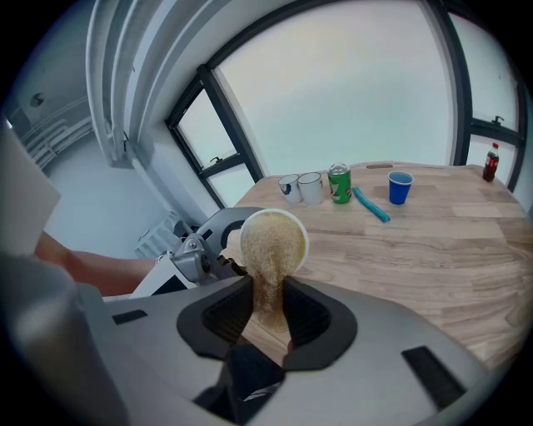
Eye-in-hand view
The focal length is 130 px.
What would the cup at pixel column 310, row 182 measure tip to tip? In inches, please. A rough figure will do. 4 in
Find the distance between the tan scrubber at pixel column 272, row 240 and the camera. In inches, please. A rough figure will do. 4 in
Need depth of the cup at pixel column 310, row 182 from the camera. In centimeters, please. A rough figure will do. 36 cm
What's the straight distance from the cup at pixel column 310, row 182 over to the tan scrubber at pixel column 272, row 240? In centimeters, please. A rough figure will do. 30 cm
